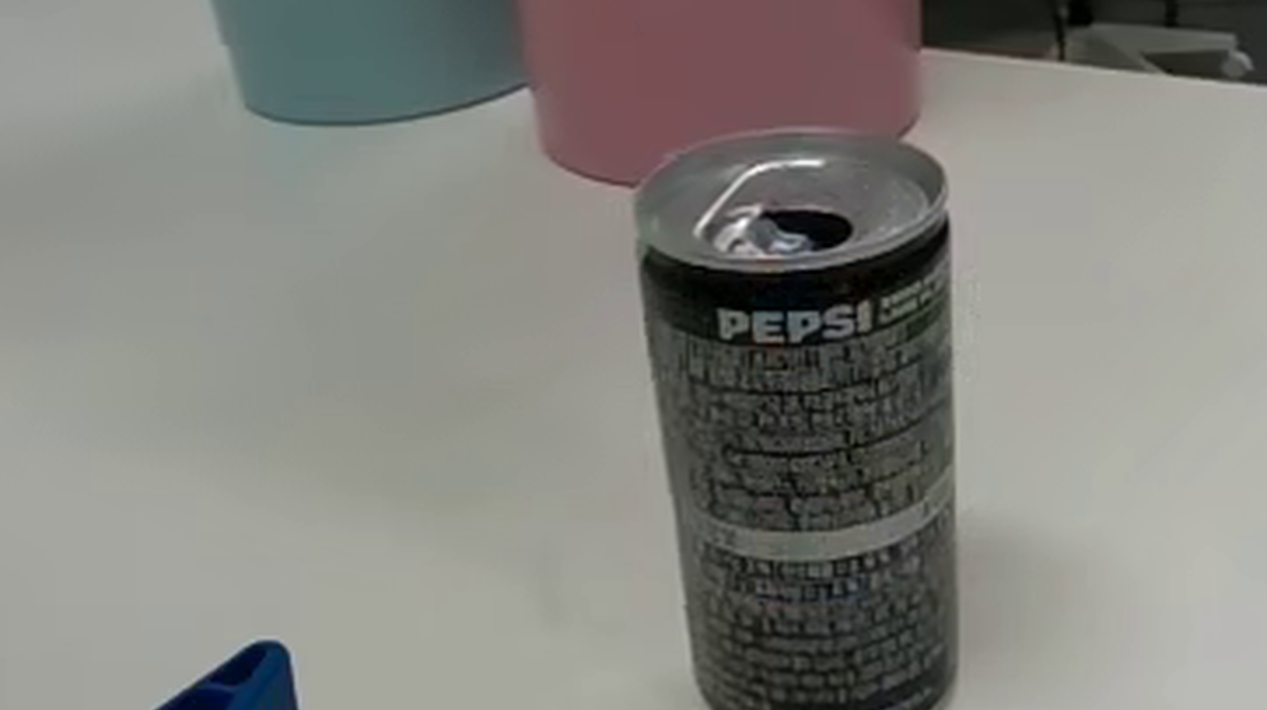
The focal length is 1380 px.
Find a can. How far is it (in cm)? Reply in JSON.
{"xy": [796, 327], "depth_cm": 20.8}
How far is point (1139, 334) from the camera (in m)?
0.376
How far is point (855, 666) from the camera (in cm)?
24.1
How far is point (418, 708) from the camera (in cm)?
26.9
